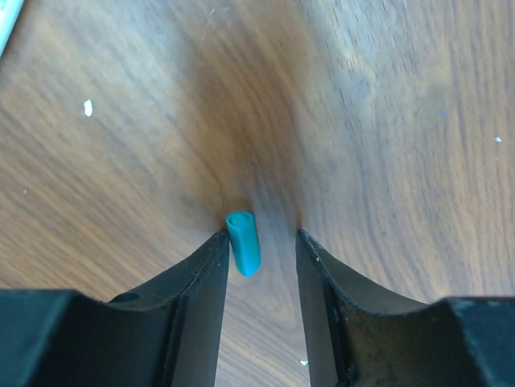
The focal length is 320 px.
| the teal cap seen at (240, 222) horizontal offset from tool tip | left 0.9 cm |
